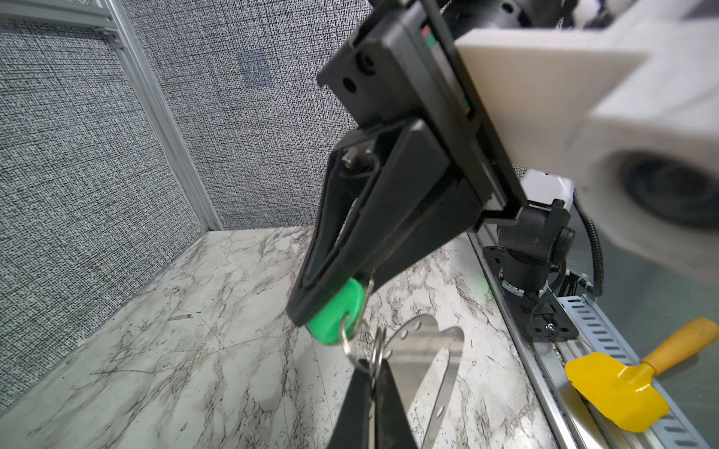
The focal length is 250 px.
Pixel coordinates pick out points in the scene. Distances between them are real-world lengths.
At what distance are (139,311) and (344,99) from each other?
60.3cm

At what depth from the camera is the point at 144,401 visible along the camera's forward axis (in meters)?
0.337

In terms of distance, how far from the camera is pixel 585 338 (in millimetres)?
340

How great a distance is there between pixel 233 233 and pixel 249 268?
0.628 feet

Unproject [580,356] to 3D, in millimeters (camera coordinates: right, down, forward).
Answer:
(270, 150, 322)

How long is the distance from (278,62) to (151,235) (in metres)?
0.486

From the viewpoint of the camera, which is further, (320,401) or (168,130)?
(168,130)

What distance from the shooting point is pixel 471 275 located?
461 millimetres

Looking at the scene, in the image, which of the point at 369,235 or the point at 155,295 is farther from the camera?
the point at 155,295

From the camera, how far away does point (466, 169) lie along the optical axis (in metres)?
0.091

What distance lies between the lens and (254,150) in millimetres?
663

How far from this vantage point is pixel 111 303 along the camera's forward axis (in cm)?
50.8

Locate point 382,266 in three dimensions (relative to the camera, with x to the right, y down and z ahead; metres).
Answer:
(0.005, 0.013, 0.094)

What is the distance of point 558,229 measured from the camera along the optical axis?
1.031 ft

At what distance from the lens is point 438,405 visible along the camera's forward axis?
0.292 m

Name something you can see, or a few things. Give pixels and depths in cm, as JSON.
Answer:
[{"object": "green key tag", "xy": [335, 313], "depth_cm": 8.7}]

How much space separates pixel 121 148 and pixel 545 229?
823mm
